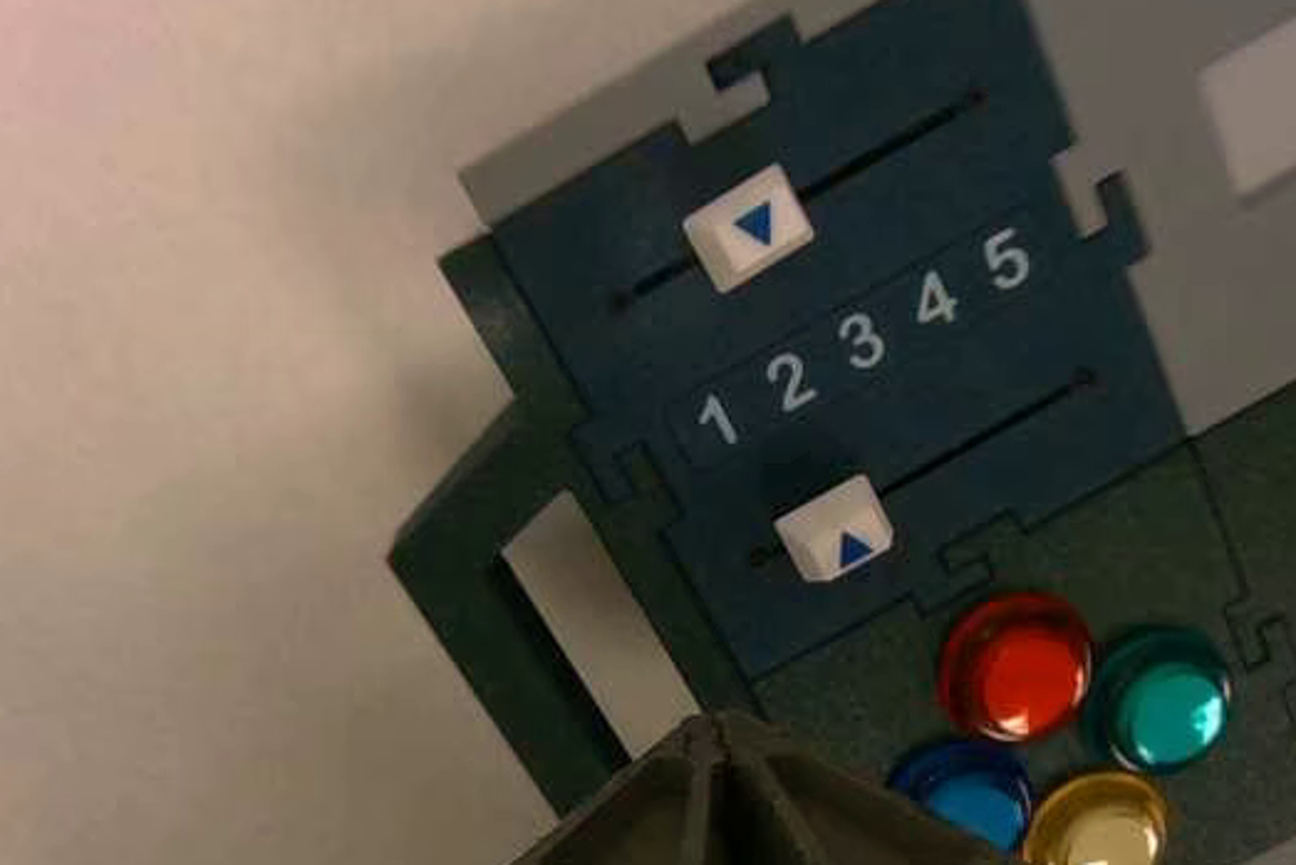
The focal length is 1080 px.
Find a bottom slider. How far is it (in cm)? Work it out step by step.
Position in the image: (833, 531)
Edges: (790, 558), (883, 506)
Apparent span = √((883 - 790)² + (558 - 506)²) = 107 px
Actual span ≈ 1.9 cm
Depth = focal length · actual span / apparent span = 1080 · 1.9 / 107 = 19.2 cm
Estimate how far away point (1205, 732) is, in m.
0.22
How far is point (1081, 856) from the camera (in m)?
0.23
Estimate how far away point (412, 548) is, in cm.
19.9
